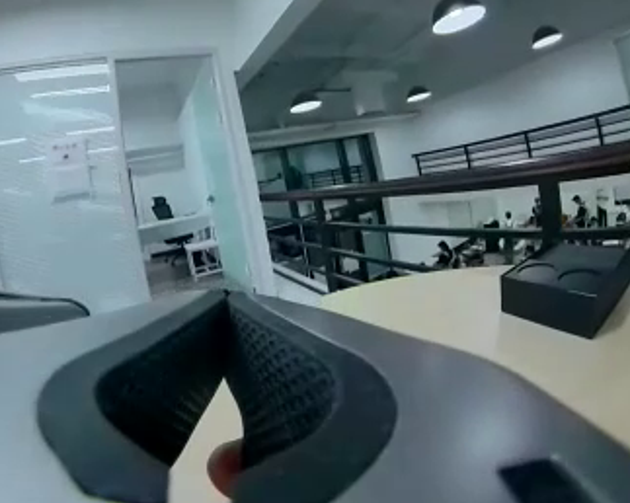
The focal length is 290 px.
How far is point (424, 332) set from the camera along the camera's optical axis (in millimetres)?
639

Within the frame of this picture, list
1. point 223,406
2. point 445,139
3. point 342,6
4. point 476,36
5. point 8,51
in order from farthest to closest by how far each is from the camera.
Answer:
point 445,139
point 476,36
point 342,6
point 8,51
point 223,406

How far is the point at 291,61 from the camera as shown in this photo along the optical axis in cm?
487.6

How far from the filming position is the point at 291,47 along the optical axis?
4224 mm

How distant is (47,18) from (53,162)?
1289mm

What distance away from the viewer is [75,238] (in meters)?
1.766

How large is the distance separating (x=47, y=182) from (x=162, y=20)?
5.583 feet

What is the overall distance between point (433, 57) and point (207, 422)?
7.282 meters

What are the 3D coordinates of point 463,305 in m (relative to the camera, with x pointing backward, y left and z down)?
(-0.697, -0.335, 0.131)

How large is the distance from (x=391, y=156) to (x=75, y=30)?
7.159m

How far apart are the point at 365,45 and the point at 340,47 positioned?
0.524m

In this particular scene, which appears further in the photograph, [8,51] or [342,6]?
[342,6]

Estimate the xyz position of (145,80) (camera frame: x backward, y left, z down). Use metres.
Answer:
(-2.092, 1.548, -1.534)

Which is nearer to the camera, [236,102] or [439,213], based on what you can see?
[236,102]

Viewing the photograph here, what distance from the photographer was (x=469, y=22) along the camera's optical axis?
7.083 ft

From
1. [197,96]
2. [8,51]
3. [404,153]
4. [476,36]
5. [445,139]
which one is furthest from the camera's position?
[404,153]

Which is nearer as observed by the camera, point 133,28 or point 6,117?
point 6,117

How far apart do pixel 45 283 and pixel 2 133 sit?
4.026 feet

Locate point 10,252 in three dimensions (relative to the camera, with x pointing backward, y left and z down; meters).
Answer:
(-1.511, 2.186, 0.200)

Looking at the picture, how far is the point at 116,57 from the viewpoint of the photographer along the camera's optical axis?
1589 mm

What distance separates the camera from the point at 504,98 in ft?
16.719

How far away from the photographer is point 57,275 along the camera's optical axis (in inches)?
68.84

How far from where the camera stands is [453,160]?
6.768m
